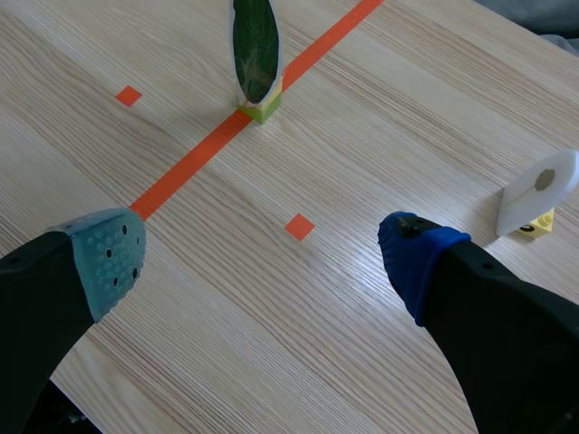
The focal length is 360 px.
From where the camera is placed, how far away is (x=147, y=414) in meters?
0.25

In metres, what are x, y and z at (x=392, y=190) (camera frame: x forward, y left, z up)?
(0.343, -0.094, 0.024)

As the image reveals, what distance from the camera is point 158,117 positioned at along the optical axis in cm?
34.9

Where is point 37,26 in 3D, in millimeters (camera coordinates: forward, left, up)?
(378, 279, 205)

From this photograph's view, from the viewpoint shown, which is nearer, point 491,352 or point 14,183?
point 491,352

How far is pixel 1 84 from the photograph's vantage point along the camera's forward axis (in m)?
0.35

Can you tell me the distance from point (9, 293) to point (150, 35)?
1.304 ft

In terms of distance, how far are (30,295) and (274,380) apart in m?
0.23

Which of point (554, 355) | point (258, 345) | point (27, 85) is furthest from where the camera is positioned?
point (27, 85)

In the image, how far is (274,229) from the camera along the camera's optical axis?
31.6cm

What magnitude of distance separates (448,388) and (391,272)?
0.721 feet

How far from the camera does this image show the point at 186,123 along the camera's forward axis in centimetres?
34.9

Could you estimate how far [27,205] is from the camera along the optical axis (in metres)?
0.30

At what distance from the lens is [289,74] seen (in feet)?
1.27

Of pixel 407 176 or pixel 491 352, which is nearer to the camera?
pixel 491 352

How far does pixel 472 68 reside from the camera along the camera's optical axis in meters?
0.42

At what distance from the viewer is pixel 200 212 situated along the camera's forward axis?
12.43 inches

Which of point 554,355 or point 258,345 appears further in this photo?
point 258,345

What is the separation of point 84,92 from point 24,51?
85mm

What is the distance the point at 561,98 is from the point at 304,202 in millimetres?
339

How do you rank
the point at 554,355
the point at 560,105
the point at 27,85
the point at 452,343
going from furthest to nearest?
the point at 560,105 → the point at 27,85 → the point at 452,343 → the point at 554,355

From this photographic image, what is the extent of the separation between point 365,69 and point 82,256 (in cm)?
37.9

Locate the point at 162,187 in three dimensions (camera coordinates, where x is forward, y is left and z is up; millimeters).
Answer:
(321, 121, 25)
